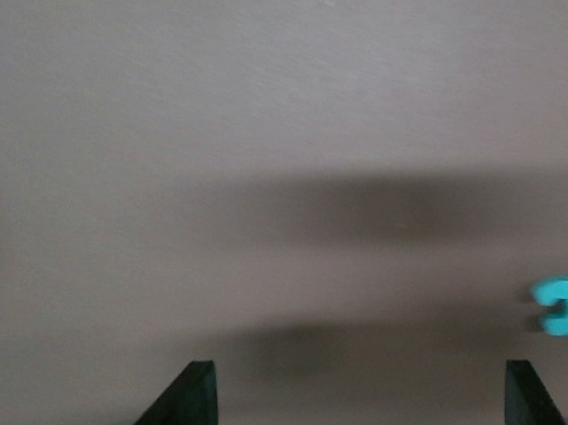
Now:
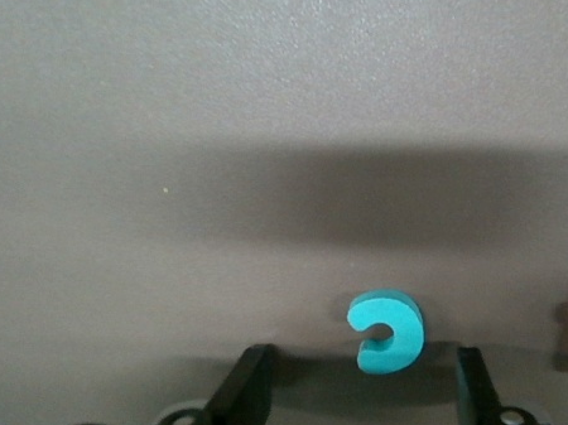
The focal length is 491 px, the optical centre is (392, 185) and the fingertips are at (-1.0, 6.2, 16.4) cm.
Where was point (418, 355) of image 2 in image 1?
out of view
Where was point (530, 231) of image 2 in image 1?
out of view
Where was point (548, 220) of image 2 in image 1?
out of view
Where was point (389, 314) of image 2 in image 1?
[566, 292]
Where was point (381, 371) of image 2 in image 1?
[565, 332]
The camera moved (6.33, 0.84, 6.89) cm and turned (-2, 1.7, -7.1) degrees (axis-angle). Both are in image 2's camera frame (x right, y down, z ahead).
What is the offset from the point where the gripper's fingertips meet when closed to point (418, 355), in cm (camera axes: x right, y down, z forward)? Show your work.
Same point in image 1: out of view, so can't triangulate
Estimated depth ~ 14.7 cm
Right of the camera = (x - centre x) * depth / focal length = (418 - 392) * 14.7 / 491 = 0.8 cm
Down from the camera = (y - centre y) * depth / focal length = (355 - 185) * 14.7 / 491 = 5.1 cm
From the fingertips = (right, down, depth) - fingertips = (0.8, 5.1, 14.7) - (-1.0, 6.2, 16.4) = (1.8, -1.1, -1.7) cm
Between the fingers? maybe
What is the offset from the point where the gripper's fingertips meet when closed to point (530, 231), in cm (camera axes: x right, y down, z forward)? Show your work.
Same point in image 1: out of view, so can't triangulate
Estimated depth ~ 14.8 cm
Right of the camera = (x - centre x) * depth / focal length = (530 - 392) * 14.8 / 491 = 4.2 cm
Down from the camera = (y - centre y) * depth / focal length = (231 - 185) * 14.8 / 491 = 1.4 cm
From the fingertips = (right, down, depth) - fingertips = (4.2, 1.4, 14.8) - (-1.0, 6.2, 16.4) = (5.2, -4.8, -1.6) cm
Between the fingers? no
